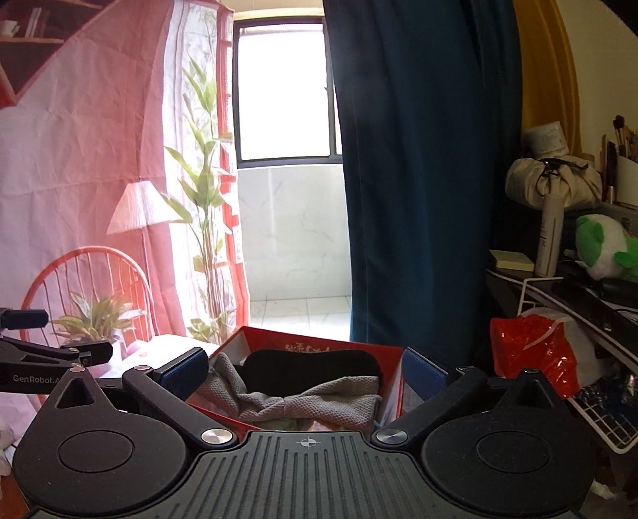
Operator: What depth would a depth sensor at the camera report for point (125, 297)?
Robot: 0.660 metres
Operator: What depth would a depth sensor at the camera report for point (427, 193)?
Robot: 0.460 metres
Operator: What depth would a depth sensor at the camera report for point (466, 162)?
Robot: 0.410 metres
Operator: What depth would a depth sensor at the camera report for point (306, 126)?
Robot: 2.006 metres
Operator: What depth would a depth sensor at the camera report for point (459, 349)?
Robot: 0.541 metres
